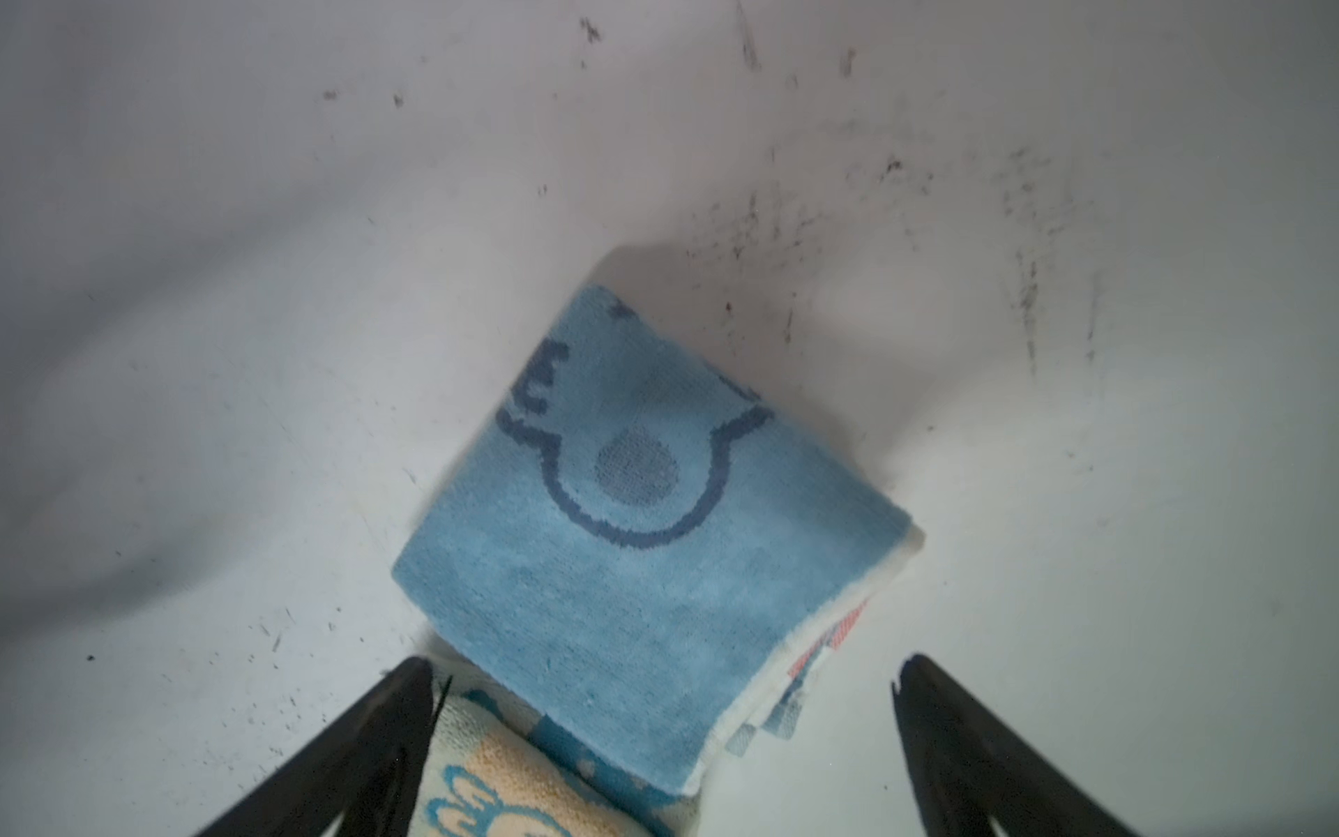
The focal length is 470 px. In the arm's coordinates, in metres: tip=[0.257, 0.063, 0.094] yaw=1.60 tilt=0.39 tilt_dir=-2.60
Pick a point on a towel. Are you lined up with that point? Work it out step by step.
Towel: pixel (648, 542)
Where the gripper would land: (705, 555)
Gap right in the picture: about -0.019 m
Gap up in the picture: about 0.003 m
Picture right, in the arm's axes = (cos(yaw), sin(yaw)) = (cos(1.60), sin(1.60)) = (-0.029, 1.000)
Picture up, in the arm's axes = (-sin(yaw), cos(yaw)) = (-1.000, -0.029)
Move = gap right * picture right + gap up * picture up = -0.019 * (-0.029, 1.000) + 0.003 * (-1.000, -0.029) = (-0.002, -0.019) m
Goal = tip + move = (0.257, 0.063) + (-0.002, -0.019) = (0.255, 0.044) m
Length of the move = sqrt((-0.002)^2 + (-0.019)^2) = 0.019 m
Lined up (within 0.02 m)? 0.019 < 0.02, so yes
